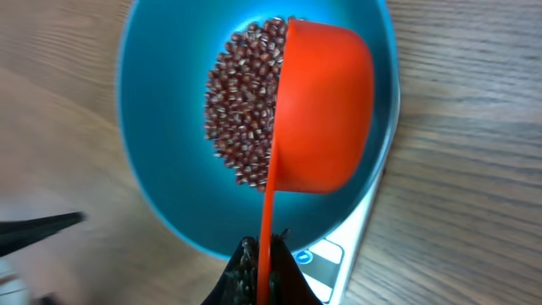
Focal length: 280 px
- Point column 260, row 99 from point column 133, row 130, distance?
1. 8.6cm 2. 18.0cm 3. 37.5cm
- 1
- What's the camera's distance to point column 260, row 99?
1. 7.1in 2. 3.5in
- 1
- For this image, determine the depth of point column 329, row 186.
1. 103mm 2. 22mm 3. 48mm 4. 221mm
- 1
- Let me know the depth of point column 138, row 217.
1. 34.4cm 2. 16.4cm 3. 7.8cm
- 1
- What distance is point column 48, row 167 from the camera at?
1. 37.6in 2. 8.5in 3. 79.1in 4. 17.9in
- 4
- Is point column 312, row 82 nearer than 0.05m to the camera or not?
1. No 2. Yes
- 1
